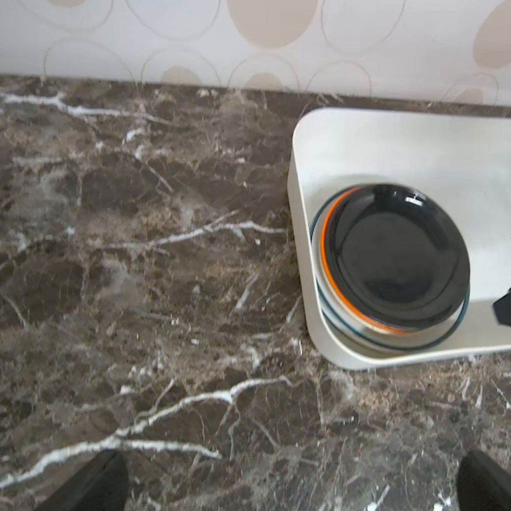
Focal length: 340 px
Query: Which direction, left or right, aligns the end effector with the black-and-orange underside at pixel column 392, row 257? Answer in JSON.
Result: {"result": "right"}
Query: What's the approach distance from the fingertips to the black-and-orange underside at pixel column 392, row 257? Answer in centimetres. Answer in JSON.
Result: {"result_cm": 25.5}
